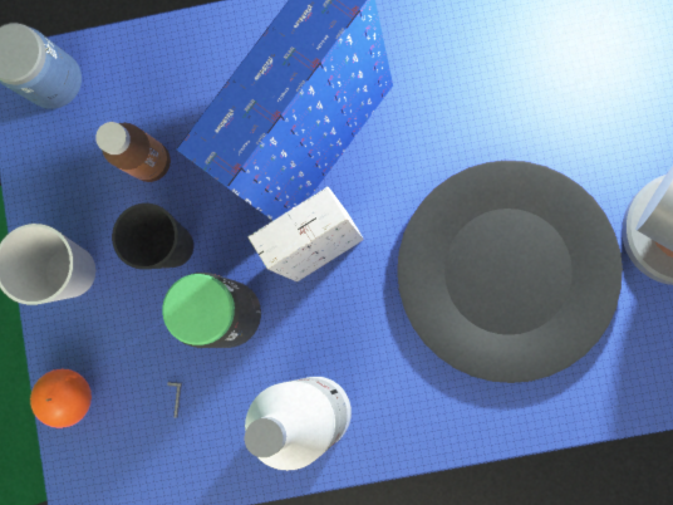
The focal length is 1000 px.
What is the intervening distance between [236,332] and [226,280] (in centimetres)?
5.2

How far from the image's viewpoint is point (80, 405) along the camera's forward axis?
41.37 inches

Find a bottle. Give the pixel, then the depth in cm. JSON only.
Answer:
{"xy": [296, 421], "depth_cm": 83.2}

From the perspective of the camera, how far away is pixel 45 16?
189.4 centimetres

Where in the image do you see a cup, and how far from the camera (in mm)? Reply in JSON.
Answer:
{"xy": [151, 238], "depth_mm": 1088}

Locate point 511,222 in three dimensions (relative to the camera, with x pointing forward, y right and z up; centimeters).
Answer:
(105.6, 18.6, 3.1)

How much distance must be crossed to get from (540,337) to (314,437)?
30.4 cm

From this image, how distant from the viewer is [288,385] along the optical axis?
34.63 inches

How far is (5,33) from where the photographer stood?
1.02 metres

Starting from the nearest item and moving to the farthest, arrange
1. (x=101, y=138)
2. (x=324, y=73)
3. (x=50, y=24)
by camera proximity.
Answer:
(x=324, y=73) → (x=101, y=138) → (x=50, y=24)

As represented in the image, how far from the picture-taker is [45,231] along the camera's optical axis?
3.392ft

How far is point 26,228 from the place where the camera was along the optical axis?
40.02 inches

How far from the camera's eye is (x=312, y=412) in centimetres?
85.6

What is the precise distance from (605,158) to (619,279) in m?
0.13

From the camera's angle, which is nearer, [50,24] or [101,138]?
[101,138]

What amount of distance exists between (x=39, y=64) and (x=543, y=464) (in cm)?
110.6

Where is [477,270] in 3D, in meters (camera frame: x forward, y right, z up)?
(1.055, 0.150, -0.019)

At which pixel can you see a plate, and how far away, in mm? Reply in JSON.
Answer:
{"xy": [510, 271], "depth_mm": 1051}

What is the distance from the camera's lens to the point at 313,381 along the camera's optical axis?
96.8cm
